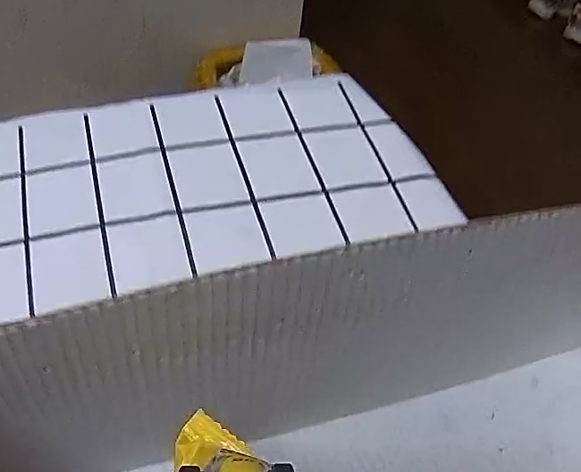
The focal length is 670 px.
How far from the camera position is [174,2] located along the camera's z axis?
1081mm

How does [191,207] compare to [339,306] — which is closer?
[339,306]

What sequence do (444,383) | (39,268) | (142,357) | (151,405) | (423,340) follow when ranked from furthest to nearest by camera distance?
(39,268) > (444,383) > (423,340) > (151,405) > (142,357)

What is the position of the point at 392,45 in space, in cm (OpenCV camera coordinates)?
(29.3, -54.5, 183.8)

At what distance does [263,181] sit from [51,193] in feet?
0.363

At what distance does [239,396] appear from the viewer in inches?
8.80

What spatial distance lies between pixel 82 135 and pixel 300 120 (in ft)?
0.407

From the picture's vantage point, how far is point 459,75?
1789mm

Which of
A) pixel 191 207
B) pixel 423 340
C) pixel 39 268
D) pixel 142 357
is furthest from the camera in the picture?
pixel 191 207

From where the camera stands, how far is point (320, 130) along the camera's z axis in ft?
1.250

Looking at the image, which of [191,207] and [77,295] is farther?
[191,207]

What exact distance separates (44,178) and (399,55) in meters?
1.606

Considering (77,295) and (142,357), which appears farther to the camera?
(77,295)

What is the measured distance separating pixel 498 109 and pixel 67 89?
43.84 inches

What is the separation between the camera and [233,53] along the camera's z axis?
1174 millimetres

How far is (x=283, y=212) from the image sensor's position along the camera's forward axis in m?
0.339

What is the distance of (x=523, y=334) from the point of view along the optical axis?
266 mm

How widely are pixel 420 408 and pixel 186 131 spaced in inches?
7.80

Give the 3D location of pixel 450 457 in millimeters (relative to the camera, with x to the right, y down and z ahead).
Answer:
(67, 90, 261)

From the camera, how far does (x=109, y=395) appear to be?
0.640 feet

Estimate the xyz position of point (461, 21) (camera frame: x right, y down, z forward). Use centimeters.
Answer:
(54.2, -68.4, 199.2)

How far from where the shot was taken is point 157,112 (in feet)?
1.236

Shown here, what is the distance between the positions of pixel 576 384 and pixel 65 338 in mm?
234
